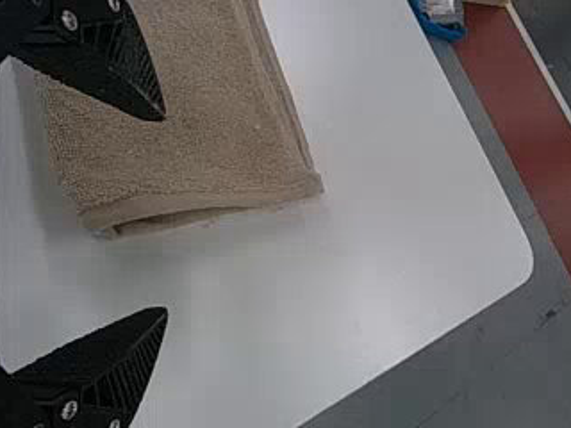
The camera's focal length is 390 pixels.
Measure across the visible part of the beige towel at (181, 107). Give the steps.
Actual size ≈ 16.8 cm
Edge pixels: (48, 136), (284, 85)
Size in the image = √((284 − 48)² + (136 − 85)²) = 241 px
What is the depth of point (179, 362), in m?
0.219
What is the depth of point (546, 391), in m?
1.549
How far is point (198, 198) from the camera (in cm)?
23.3
